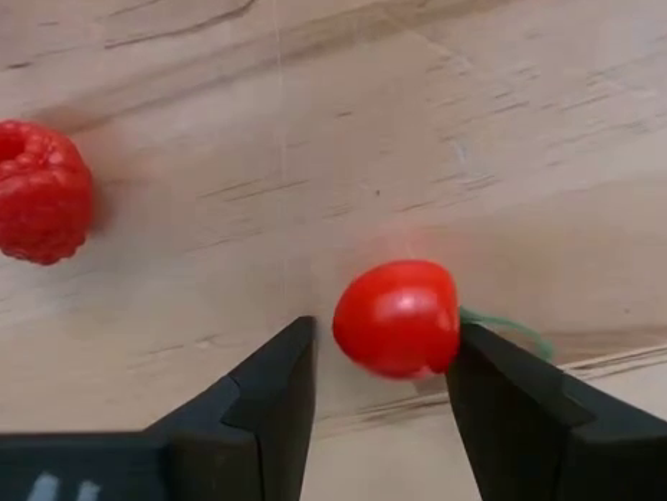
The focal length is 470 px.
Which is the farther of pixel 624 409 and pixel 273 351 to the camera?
pixel 273 351

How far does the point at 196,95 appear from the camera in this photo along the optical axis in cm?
8.9

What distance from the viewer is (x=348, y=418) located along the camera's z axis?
12.0cm

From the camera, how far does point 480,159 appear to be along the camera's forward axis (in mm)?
94

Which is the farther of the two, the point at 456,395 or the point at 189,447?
the point at 456,395

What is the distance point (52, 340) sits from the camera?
11.0 cm

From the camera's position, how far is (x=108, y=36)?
85 mm

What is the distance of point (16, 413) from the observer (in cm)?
11.9

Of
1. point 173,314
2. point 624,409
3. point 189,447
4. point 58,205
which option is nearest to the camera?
point 189,447

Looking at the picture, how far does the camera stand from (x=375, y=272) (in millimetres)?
100

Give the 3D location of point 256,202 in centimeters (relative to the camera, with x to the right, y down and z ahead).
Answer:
(-1.6, -1.0, 9.7)

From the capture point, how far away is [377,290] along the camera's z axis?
0.096 metres

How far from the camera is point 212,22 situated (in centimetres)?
8.5

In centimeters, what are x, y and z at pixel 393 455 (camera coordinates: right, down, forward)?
(1.6, 5.5, 12.4)

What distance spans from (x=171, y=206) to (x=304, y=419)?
1.99 inches

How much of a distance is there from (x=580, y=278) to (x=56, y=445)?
0.341 feet

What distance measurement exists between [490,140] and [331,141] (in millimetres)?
32

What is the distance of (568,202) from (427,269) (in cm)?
3.3

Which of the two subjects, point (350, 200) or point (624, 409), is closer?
point (624, 409)

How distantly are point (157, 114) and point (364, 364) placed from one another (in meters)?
0.065

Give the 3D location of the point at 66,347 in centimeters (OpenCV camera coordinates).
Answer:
(-6.3, 2.3, 11.1)

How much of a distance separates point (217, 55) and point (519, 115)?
0.193ft

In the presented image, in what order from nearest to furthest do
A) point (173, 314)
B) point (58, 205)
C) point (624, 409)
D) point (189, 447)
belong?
point (189, 447) < point (624, 409) < point (58, 205) < point (173, 314)
